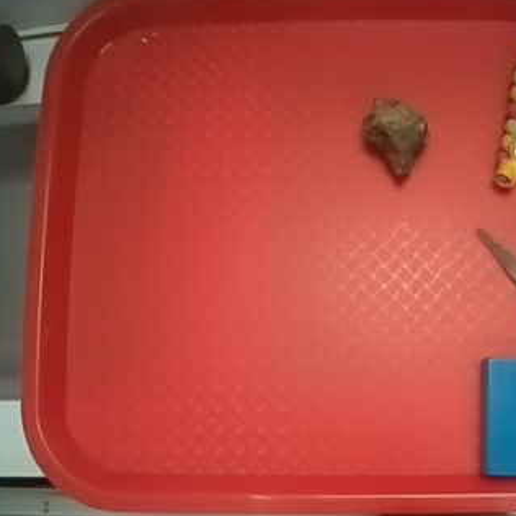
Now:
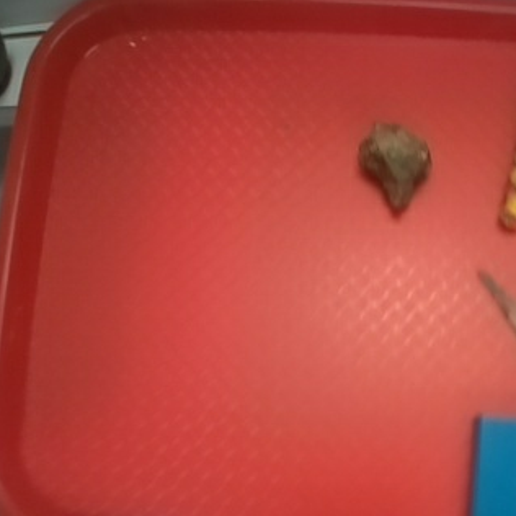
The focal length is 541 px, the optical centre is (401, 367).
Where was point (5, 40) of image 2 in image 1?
[23, 41]
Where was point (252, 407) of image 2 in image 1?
[278, 365]
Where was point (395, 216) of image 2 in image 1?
[398, 184]
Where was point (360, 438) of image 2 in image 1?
[378, 387]
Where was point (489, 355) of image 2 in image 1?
[491, 305]
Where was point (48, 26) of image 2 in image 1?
[63, 27]
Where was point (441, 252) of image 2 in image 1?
[443, 214]
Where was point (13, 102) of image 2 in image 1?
[35, 99]
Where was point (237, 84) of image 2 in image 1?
[245, 71]
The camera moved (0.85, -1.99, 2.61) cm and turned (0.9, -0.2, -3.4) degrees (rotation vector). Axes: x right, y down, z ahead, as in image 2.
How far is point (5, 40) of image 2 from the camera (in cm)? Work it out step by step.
Match in image 1: (23, 41)
Lens distortion: too large to triangulate
Depth by eye ≈ 29.0 cm
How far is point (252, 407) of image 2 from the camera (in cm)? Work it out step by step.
Match in image 1: (278, 365)
Lens distortion: small
With the camera's turn undone = (278, 365) rotated by (-0.9, 0.2, 3.4) degrees = (280, 366)
Disparity in y = 366 − 407 = -41 px
Pixels from centre = 366 − 367 = -1 px
Depth = (focal length × move down − pixels from centre × move ahead) ÷ disparity = (541 × (-1.99) − (-1) × 2.61) ÷ (-41) = (-1076.59 − (-2.61)) ÷ (-41) = -1073.98 ÷ (-41) = 26.2 cm
